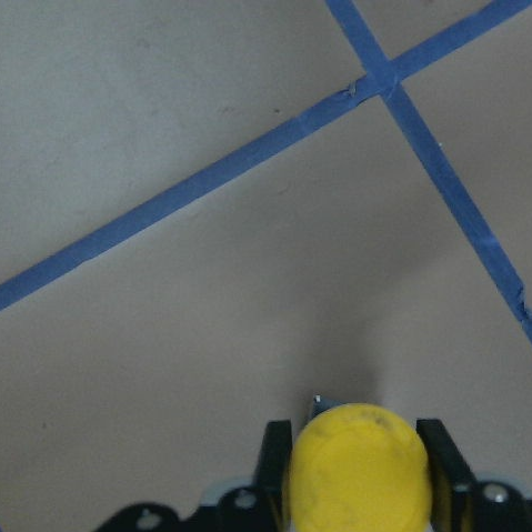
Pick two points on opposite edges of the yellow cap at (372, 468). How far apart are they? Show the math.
True size ≈ 3.7 cm
Opposite edges: (290, 468), (428, 468)
Apparent size = 428 - 290 = 138 px
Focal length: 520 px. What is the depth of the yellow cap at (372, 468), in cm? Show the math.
Depth = focal length · true size / apparent size = 520 · 3.7 / 138 = 13.9 cm
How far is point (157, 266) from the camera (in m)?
0.22
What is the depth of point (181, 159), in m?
0.22
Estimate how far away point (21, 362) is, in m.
0.22
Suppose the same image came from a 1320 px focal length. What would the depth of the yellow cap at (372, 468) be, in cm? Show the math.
Depth = focal length · true size / apparent size = 1320 · 3.7 / 138 = 35.4 cm
